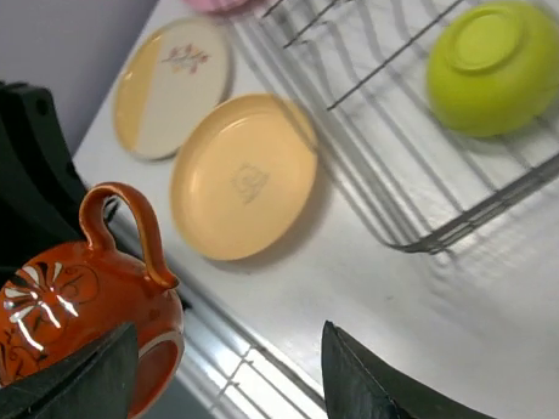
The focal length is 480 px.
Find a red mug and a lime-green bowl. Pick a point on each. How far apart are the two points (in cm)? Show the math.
Red mug: at (79, 289), depth ≈ 17.7 cm
Lime-green bowl: at (497, 68), depth ≈ 35.7 cm
Gap in the image plane ≈ 30.0 cm
Depth gap = 35.7 − 17.7 = 18.0 cm
Straight-line distance = √(gap in the image plane² + depth gap²) = √(30.0² + 18.0²) = 35.0 cm
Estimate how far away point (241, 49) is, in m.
0.605
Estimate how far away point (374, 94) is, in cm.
49.3
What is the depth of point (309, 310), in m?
0.491
